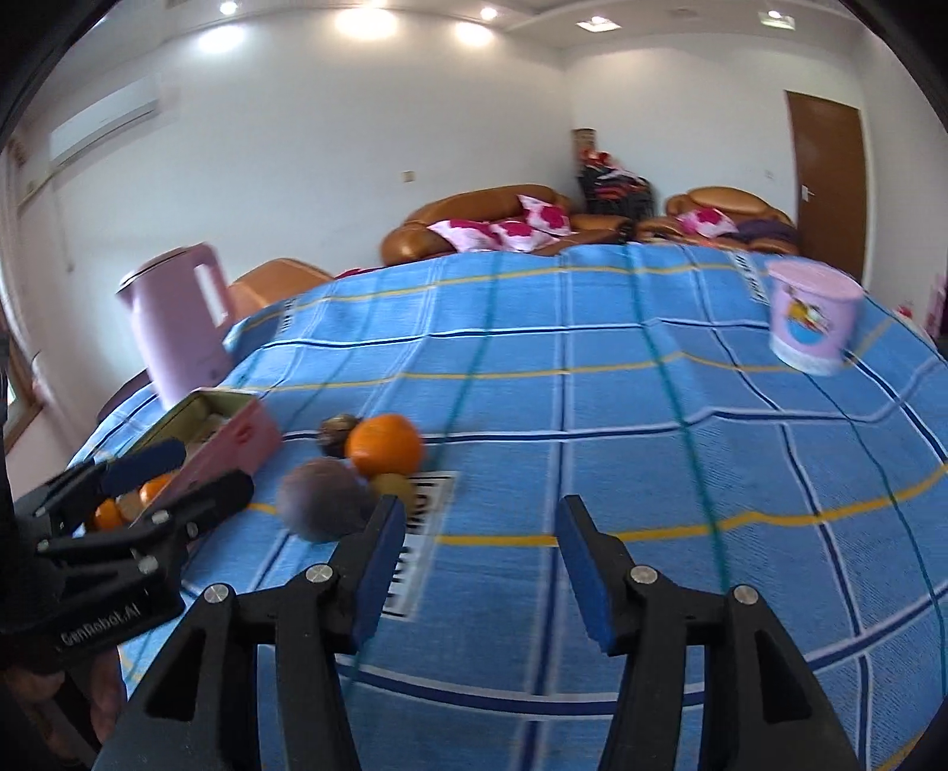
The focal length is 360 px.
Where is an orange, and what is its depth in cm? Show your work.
Pixel: (383, 443)
Edges: (346, 449), (422, 442)
Apparent span = sqrt((422 - 346)**2 + (449 - 442)**2) = 76 px
Real span ~ 4.6 cm
Depth = focal length * real span / apparent span = 360 * 4.6 / 76 = 21.8 cm
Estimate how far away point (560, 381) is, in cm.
27.5
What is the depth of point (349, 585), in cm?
7.3
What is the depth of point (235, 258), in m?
1.755
